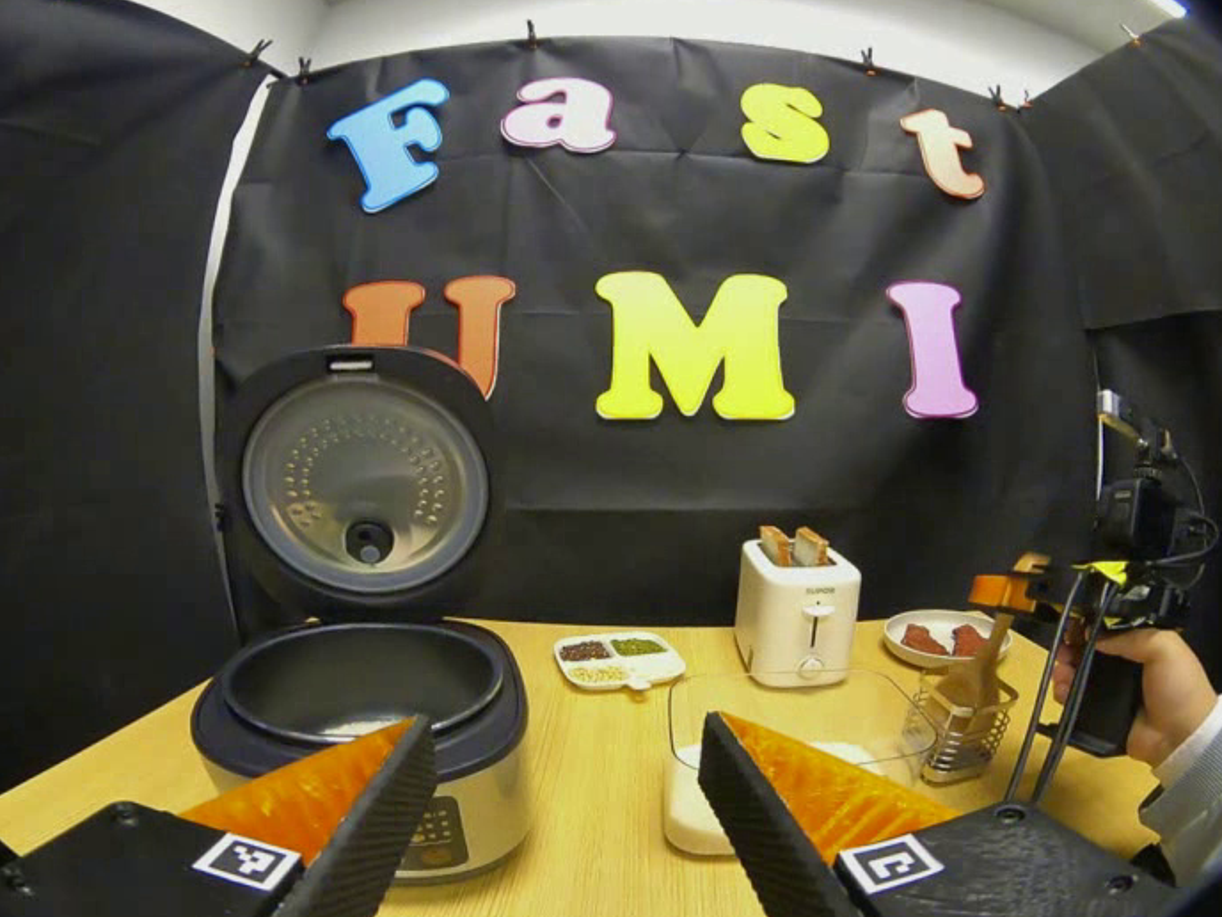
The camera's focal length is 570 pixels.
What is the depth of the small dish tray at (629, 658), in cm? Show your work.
Real span: about 15.3 cm
Edge pixels: (556, 661), (682, 661)
Span in pixels = 682 - 556 = 126 px
Distance = focal length * real span / span in pixels = 570 * 15.3 / 126 = 69.2 cm
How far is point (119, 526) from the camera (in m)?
0.69
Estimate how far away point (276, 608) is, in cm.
91.5
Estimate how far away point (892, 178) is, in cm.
80.4
